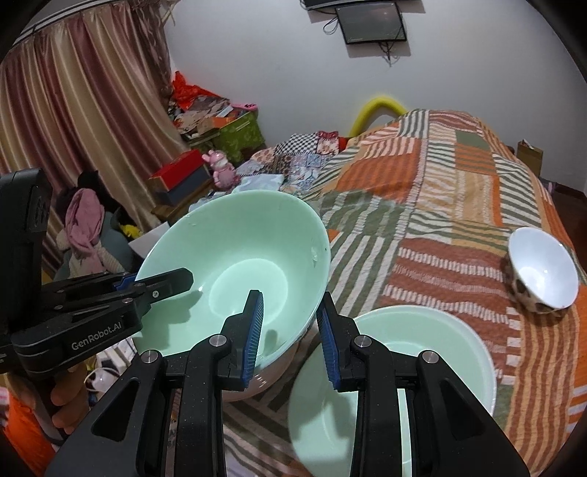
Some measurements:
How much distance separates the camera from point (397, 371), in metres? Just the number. 0.064
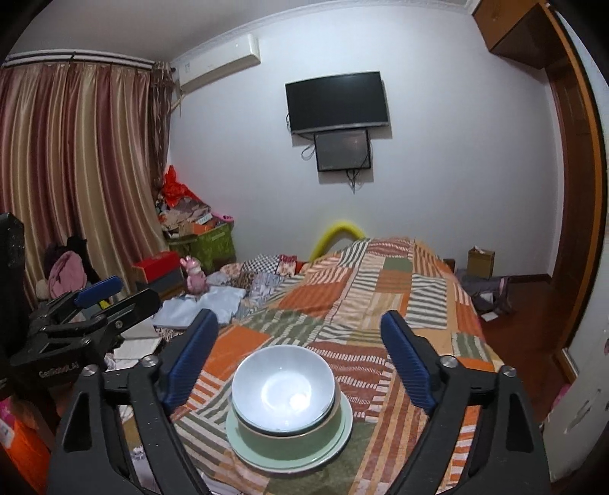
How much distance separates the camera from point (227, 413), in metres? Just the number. 0.301
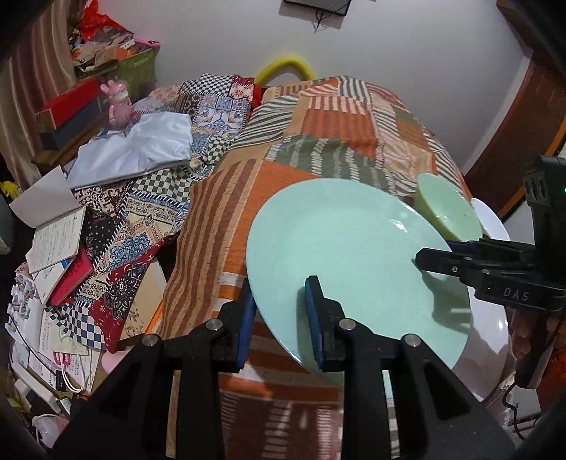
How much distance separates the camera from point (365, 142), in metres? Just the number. 0.399
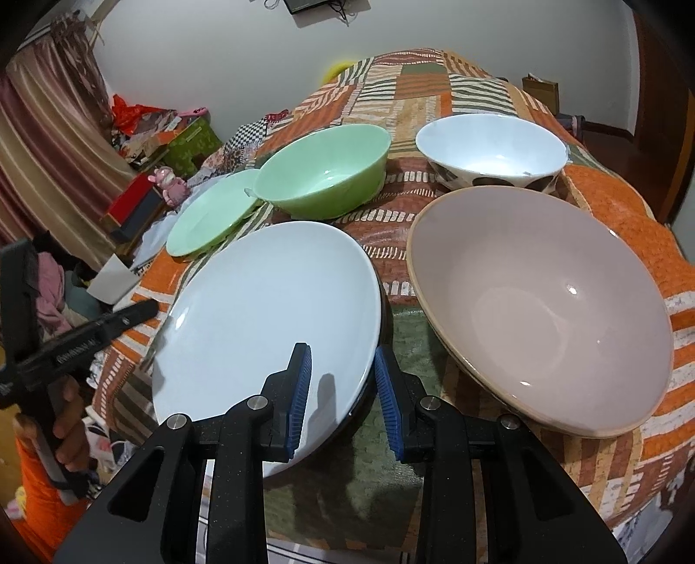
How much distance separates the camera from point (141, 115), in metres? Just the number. 1.283
